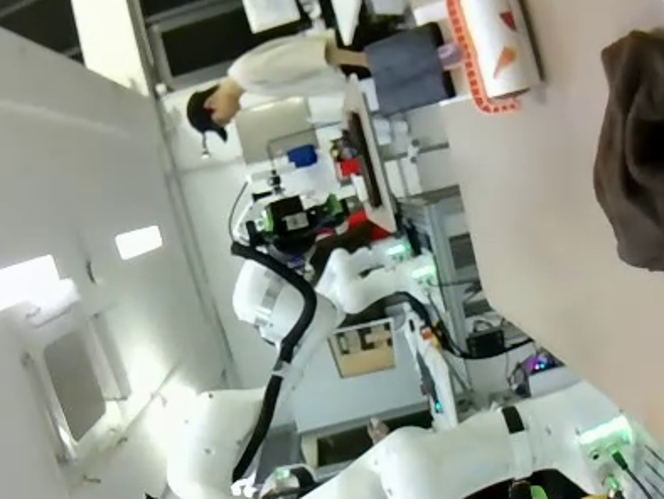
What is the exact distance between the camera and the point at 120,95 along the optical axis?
15.578 ft

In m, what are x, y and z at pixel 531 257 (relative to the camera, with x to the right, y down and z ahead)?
(0.253, 0.006, 0.753)

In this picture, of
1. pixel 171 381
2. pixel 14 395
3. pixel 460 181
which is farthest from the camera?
pixel 171 381

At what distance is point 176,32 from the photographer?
19.409 feet

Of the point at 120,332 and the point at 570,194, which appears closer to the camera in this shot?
the point at 570,194

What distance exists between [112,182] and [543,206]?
12.934 feet

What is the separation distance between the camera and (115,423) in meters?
3.25

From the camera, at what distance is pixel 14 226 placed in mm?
2751

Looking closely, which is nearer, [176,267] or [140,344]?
[140,344]

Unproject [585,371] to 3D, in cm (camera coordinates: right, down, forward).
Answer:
(28.6, 13.1, 63.9)

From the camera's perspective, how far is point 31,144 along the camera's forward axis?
122.51 inches

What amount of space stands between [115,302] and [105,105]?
1598mm

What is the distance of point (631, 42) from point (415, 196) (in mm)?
2337

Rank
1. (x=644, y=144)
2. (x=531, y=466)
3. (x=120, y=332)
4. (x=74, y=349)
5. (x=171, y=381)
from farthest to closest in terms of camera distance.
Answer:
(x=171, y=381)
(x=120, y=332)
(x=74, y=349)
(x=531, y=466)
(x=644, y=144)

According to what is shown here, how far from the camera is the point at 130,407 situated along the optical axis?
3510 millimetres

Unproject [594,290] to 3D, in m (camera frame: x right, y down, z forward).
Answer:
(0.261, 0.036, 0.573)

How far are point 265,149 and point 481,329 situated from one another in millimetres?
3712

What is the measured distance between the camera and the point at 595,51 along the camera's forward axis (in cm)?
44.4

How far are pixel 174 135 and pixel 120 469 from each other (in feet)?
11.22

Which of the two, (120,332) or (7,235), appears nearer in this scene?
(7,235)

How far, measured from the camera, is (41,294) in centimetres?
285.0

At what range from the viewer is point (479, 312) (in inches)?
97.71

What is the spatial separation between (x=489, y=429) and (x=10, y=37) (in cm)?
340.0
